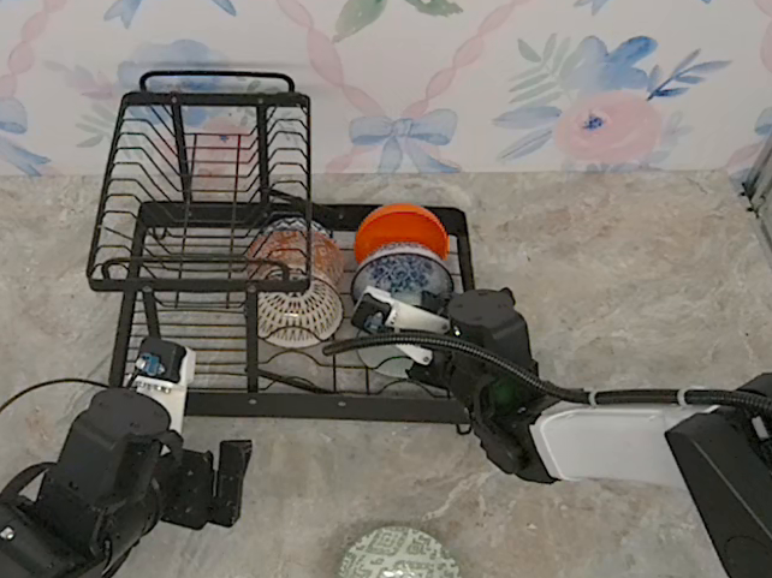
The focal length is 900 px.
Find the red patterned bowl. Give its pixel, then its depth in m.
(294, 248), 0.821 m
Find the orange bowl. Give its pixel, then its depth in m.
(393, 225), 1.073 m
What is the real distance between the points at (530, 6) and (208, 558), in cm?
72.4
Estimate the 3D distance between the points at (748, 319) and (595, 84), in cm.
34.5
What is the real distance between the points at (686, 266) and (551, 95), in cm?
27.9
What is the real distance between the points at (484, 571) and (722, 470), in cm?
41.3
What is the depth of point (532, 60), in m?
1.12
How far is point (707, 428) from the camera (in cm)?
54.4
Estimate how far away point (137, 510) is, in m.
0.65
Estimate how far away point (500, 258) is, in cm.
115.8
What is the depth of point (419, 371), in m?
0.91
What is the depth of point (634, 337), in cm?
107.9
